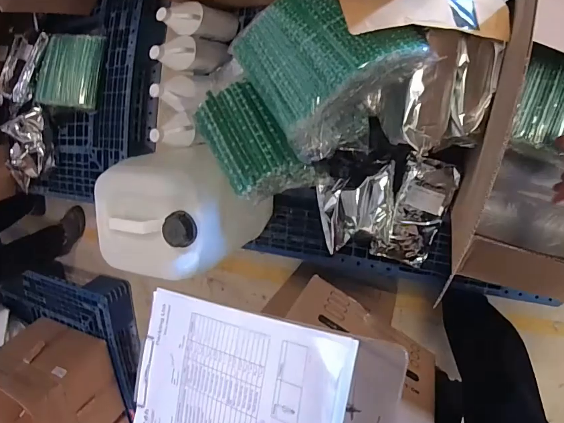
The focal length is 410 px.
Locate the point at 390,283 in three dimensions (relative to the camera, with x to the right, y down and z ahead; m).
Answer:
(0.313, 0.208, 1.158)

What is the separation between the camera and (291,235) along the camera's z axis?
1111 millimetres

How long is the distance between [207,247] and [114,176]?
0.233 meters

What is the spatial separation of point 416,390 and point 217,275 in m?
0.897

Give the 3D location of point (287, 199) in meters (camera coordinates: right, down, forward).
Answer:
(0.013, -0.032, 1.093)

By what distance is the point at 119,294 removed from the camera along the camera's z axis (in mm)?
1527

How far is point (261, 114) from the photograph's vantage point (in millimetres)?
792

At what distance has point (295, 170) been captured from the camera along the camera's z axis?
0.792 m

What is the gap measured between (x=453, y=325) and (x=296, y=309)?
1.511ft

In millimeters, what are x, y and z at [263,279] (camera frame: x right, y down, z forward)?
(-65, 223, 1372)

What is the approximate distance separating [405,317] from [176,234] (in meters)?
0.773

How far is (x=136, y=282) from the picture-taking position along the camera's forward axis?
1.515 metres

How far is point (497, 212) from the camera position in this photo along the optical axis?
0.696 m

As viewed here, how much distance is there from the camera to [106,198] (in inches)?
31.04

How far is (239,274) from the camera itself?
138.8 cm

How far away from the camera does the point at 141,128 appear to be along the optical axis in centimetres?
136.4
